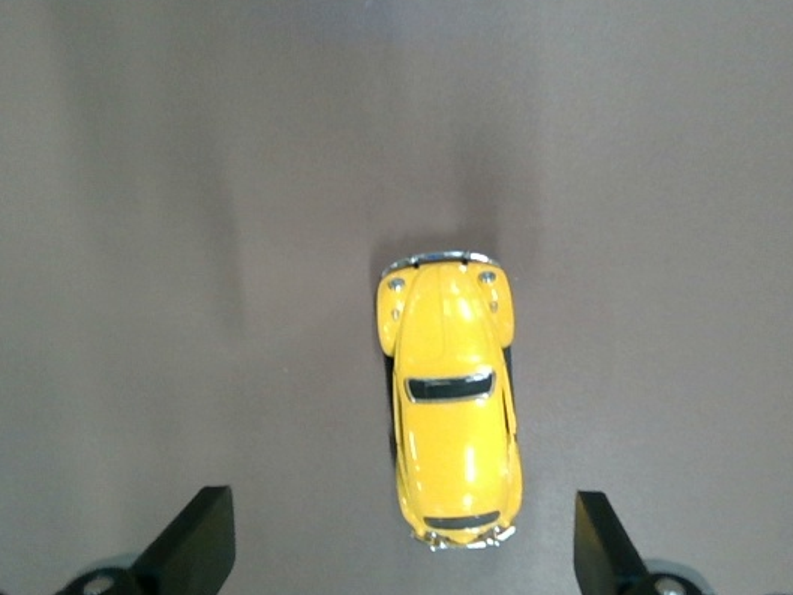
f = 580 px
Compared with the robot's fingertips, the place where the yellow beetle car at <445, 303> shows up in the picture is higher.
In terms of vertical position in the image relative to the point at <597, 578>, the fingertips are further up.
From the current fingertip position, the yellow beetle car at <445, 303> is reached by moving 0.4 inches to the right, 2.0 inches up and 1.4 inches forward.
